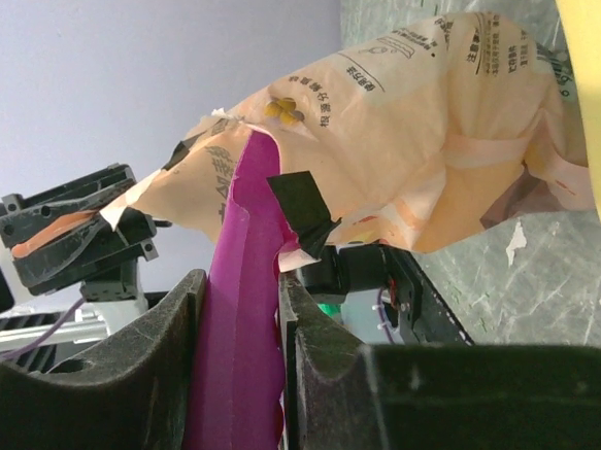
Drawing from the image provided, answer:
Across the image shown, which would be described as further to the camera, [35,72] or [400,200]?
[35,72]

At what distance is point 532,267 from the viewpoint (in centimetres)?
32.4

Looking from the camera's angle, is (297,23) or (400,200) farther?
(297,23)

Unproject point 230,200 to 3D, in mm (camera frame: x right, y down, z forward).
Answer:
(-28, -10, 173)

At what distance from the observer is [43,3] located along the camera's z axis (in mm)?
657

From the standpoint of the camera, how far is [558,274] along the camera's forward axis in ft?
0.975

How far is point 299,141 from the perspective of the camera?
0.199 m

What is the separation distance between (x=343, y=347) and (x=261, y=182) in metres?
0.111

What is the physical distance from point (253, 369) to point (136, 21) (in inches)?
28.74

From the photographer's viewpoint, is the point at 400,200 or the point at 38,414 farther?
the point at 400,200

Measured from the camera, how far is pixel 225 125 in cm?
23.1

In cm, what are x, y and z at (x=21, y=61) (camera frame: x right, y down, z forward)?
(-45.9, -27.0, 69.3)

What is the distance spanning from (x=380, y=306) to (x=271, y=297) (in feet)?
1.896

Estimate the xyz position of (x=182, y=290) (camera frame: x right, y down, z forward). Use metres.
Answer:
(-0.031, 0.017, 0.116)

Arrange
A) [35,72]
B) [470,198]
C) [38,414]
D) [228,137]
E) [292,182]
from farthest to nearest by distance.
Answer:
[35,72], [470,198], [228,137], [292,182], [38,414]

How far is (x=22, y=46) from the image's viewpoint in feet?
2.241

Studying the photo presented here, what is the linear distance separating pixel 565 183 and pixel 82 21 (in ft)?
2.358

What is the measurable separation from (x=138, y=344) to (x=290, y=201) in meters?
0.106

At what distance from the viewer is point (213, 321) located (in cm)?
11.6

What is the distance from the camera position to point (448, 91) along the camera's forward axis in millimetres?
214

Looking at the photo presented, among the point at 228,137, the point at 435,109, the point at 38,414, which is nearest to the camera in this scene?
the point at 38,414

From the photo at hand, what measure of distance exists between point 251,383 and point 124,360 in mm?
37

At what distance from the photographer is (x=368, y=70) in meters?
0.209
